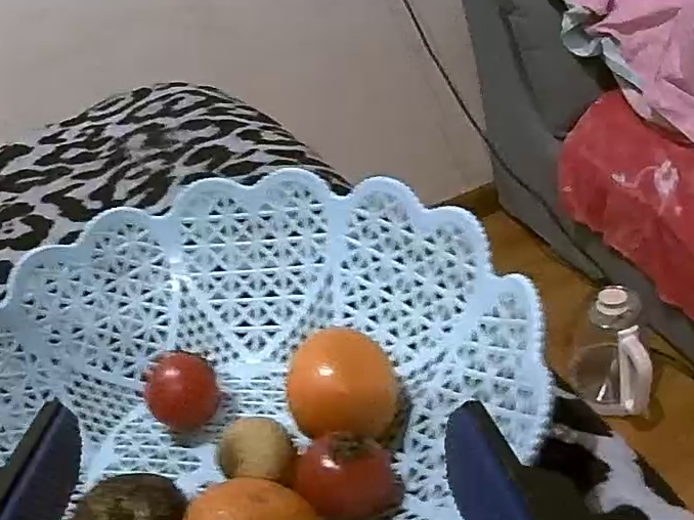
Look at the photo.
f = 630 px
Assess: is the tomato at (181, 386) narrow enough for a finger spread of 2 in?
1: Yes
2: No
1

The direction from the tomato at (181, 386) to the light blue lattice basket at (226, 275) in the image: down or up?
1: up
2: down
1

